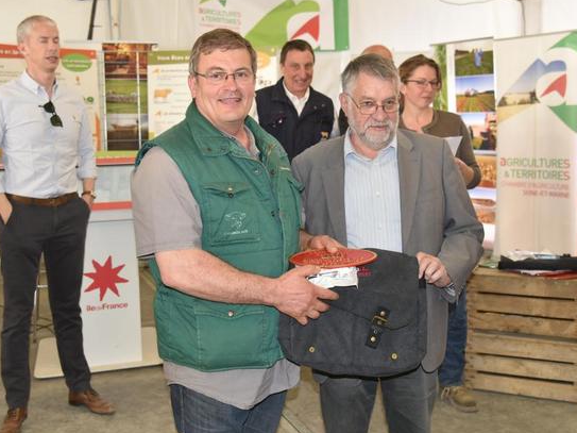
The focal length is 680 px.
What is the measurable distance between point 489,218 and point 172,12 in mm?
3903

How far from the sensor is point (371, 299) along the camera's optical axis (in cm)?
177

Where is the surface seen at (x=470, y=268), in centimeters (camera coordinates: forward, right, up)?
(204, 53, -15)

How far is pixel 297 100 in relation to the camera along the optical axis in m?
4.04

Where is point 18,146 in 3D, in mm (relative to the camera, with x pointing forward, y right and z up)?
(3048, -1238, 322)

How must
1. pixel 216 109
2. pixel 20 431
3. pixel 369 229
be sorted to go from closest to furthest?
1. pixel 216 109
2. pixel 369 229
3. pixel 20 431

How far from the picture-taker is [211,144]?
1613mm

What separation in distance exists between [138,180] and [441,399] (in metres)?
2.52

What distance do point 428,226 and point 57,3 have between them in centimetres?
580

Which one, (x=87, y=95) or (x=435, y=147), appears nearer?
(x=435, y=147)

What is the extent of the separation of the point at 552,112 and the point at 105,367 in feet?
14.8

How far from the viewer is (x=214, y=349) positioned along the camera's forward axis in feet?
5.19

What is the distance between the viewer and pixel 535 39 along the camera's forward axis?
6290 mm

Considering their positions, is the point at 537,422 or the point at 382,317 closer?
the point at 382,317

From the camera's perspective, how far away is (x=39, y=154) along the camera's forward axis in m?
3.08

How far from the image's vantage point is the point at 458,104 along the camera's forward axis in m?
7.17

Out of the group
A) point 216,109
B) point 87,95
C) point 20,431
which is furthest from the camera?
point 87,95

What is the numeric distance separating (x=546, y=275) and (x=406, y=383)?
1850 mm

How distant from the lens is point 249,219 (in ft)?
5.30

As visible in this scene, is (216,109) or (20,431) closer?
(216,109)

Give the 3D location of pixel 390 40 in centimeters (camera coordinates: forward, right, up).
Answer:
(822, 122, 211)

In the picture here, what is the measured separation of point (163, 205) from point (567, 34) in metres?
5.54

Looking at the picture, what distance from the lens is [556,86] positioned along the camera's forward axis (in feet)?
20.3
